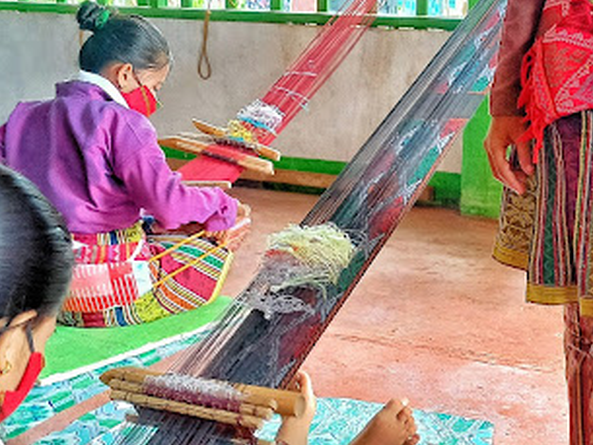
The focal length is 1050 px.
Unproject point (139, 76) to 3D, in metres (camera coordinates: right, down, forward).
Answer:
(-0.45, -0.41, 3.05)

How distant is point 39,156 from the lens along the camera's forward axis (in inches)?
115

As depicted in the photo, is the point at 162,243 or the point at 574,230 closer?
the point at 574,230

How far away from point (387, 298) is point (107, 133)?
1.14m

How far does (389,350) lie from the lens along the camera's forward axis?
3.00 metres

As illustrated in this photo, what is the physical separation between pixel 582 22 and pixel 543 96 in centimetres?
13

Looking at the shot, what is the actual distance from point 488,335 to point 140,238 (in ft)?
3.53

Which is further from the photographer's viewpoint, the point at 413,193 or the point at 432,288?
the point at 432,288

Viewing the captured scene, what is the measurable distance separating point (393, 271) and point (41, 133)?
1.46 meters

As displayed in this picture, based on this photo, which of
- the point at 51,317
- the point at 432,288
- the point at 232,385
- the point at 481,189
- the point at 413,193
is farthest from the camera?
the point at 481,189

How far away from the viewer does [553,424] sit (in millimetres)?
2434

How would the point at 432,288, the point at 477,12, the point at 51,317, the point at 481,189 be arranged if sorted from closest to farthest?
the point at 51,317 < the point at 477,12 < the point at 432,288 < the point at 481,189

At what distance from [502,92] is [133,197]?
1.51m

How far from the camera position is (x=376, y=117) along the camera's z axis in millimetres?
4977

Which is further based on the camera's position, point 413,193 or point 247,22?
point 247,22

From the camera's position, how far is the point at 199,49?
17.7 ft

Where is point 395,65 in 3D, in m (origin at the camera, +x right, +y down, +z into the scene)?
(0.46, -0.72, 4.86)

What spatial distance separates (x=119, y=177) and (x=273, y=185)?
2426 mm

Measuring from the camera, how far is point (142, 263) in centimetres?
305

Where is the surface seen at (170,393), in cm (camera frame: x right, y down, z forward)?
(-18, 24, 146)

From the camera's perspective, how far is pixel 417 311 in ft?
11.1

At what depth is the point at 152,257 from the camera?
3116mm

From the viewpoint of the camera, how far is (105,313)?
303cm
